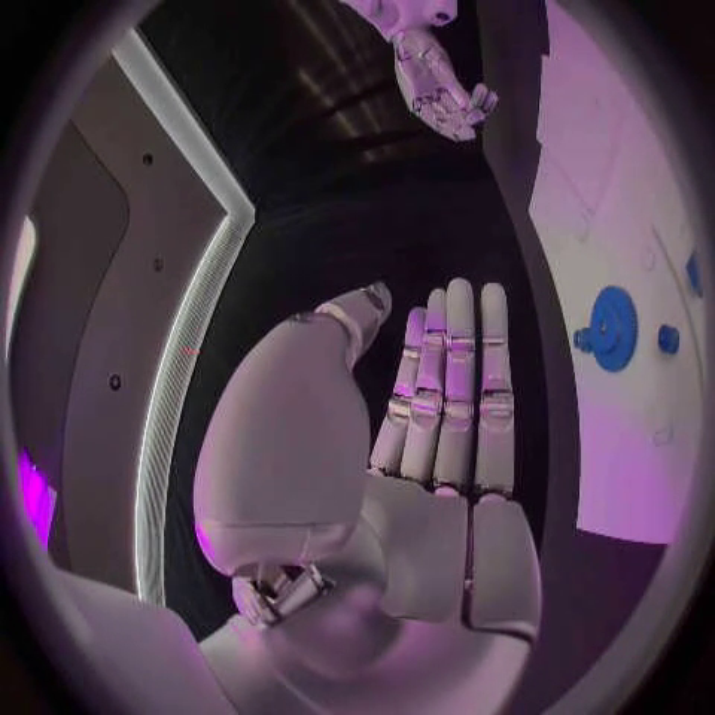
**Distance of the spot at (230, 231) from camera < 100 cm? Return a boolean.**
False

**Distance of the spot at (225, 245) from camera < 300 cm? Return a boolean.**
True

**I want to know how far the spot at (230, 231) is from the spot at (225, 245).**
111 mm

